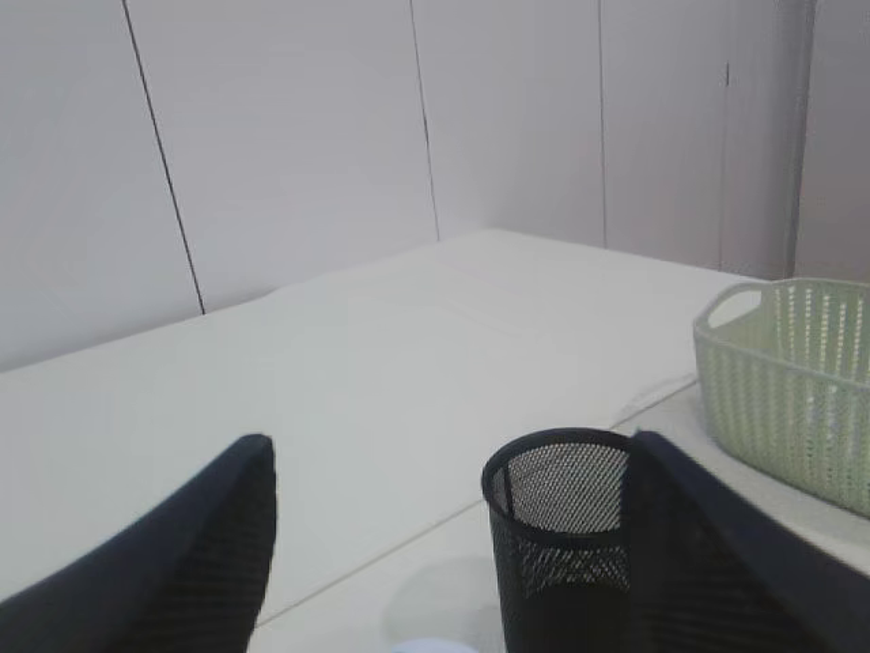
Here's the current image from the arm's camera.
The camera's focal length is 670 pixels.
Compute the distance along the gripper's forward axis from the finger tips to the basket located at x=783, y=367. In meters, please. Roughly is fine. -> 0.25
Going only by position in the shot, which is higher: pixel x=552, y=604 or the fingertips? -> the fingertips
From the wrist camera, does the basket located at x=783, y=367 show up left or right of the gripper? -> right
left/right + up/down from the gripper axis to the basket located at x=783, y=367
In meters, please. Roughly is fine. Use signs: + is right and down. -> 0.20, 0.10
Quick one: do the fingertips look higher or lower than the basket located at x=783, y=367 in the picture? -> lower
